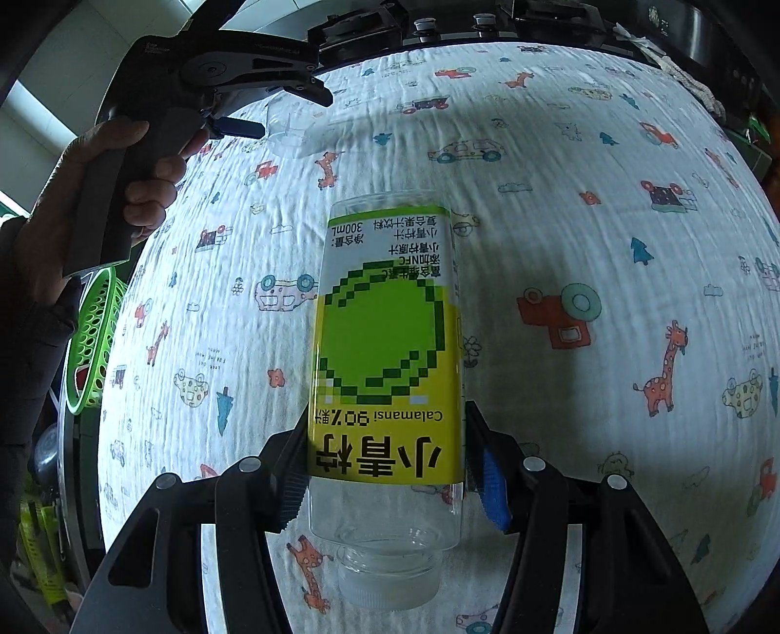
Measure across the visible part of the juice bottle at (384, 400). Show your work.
True size ≈ 4.8 cm
Edges: (309, 400), (462, 400)
Size in pixels = 462 - 309 = 153 px
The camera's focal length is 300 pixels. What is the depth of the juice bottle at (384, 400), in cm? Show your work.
Depth = focal length * true size / size in pixels = 300 * 4.8 / 153 = 9.4 cm
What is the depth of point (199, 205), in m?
0.280
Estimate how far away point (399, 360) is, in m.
0.091
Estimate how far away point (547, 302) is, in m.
0.133
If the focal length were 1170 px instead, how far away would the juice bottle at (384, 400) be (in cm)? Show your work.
Depth = focal length * true size / size in pixels = 1170 * 4.8 / 153 = 36.7 cm
